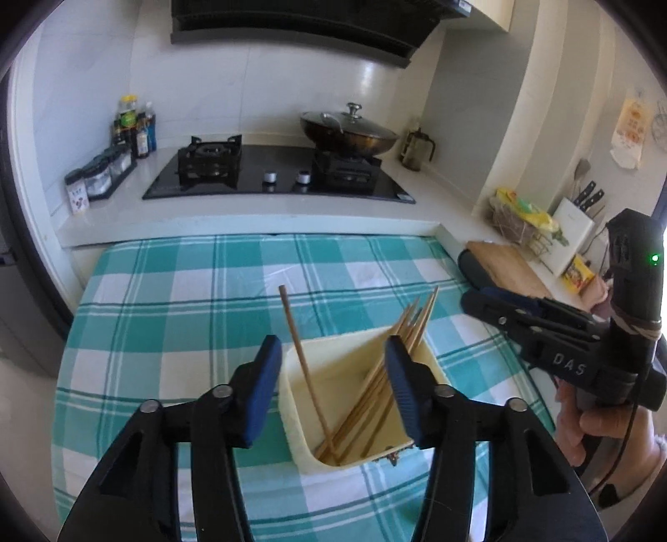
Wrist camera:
Tell me the distance from the camera to the surface at (412, 237). Tell me briefly.
Maybe 661 millimeters.
How far back from the surface at (353, 198) is the surface at (272, 156) along the optical axis? Tell me briefly.
The surface at (272, 156) is farther by 132 millimeters.
Say the depth of the surface at (503, 258). Tell me briefly.
About 562 millimeters from the camera.
Distance from camera to the surface at (435, 97) minus distance to the surface at (479, 327): what is it? Tell me briefly.
About 380 millimeters.
Give me the direct distance from the surface at (479, 327) to the surface at (272, 156). Tell me briefly.
It's about 780 millimeters.
